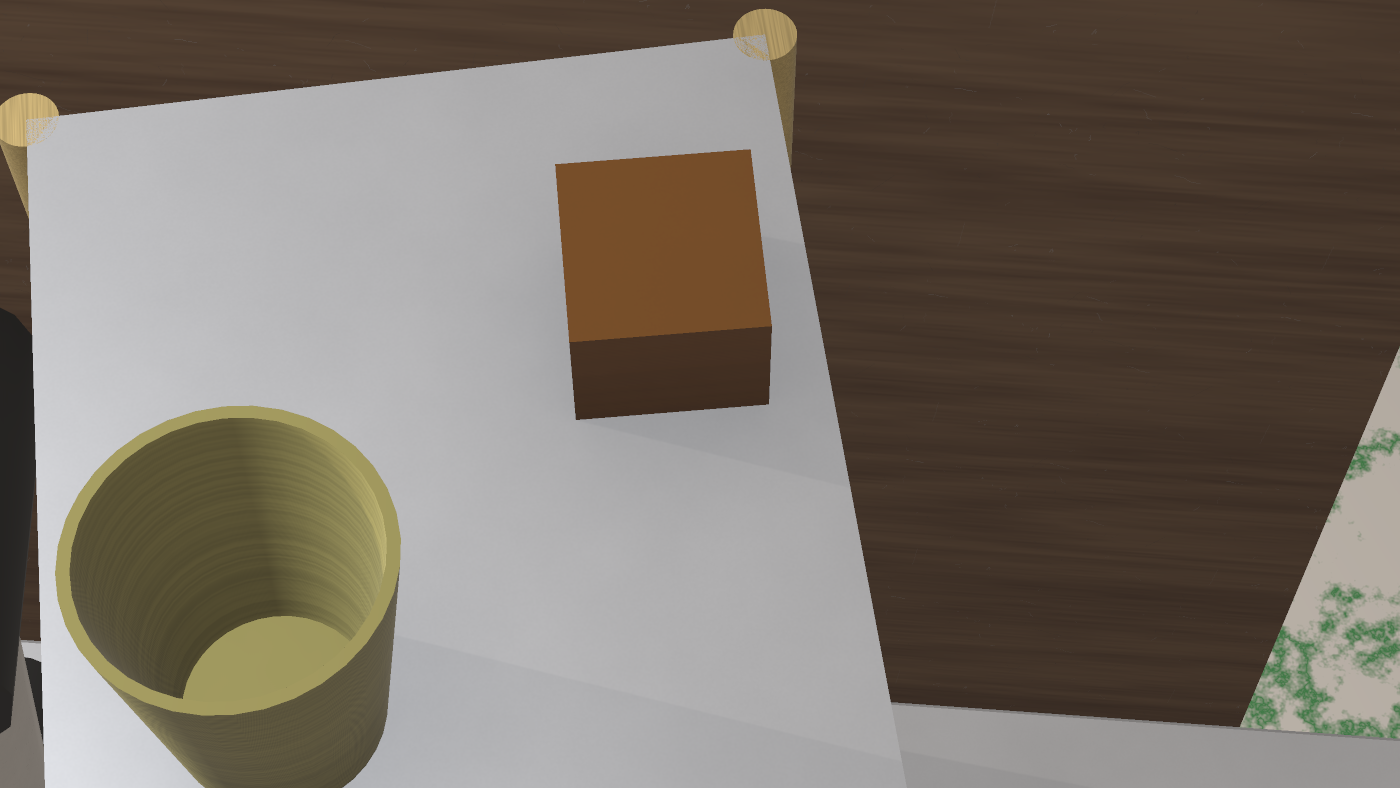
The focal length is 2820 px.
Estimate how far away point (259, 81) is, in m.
1.278
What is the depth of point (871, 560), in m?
1.653
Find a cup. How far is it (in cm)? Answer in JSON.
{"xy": [240, 594], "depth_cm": 66.3}
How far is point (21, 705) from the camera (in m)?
0.916
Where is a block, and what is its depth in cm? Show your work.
Position in the image: (664, 284)
Edge pixels: (656, 156), (676, 411)
Size in pixels = sqrt((676 - 656)^2 + (411 - 156)^2) = 256 px
Real size: about 6.3 cm
Depth = focal length * real size / size in pixels = 2820 * 6.3 / 256 = 69.4 cm
